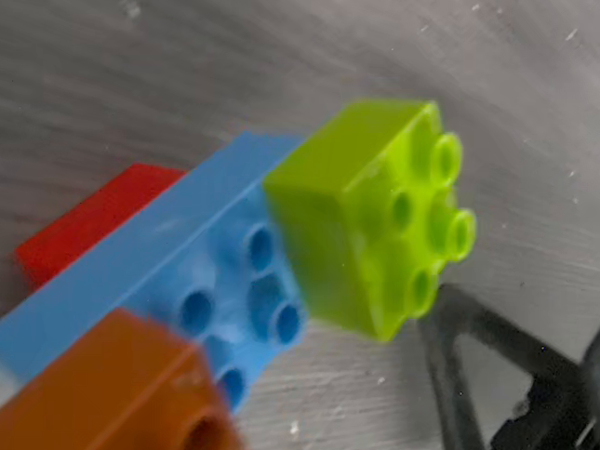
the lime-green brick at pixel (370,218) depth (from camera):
105 mm
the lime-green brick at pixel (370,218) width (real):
34 mm
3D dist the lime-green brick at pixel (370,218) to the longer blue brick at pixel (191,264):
30 mm
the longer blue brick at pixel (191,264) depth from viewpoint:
101 mm
